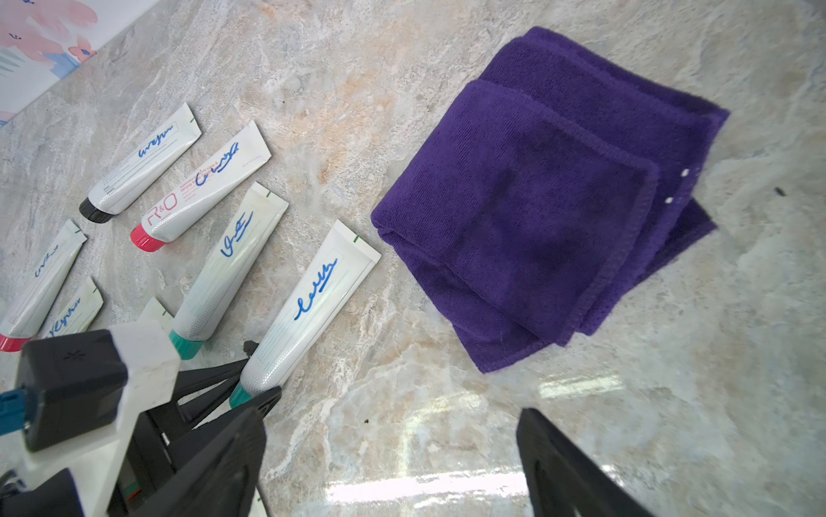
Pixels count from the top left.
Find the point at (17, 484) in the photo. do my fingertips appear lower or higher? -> In the photo, the fingertips appear higher than the point at (17, 484).
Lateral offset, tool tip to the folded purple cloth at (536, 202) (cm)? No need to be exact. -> Around 8cm to the right.
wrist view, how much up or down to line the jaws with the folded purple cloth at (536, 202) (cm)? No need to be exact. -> 4cm up in the tool frame.
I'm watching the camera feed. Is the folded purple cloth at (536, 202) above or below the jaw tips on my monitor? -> The folded purple cloth at (536, 202) appears above the jaw tips in the image.
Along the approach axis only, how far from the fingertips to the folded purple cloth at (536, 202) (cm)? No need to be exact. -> The folded purple cloth at (536, 202) is 11cm ahead.
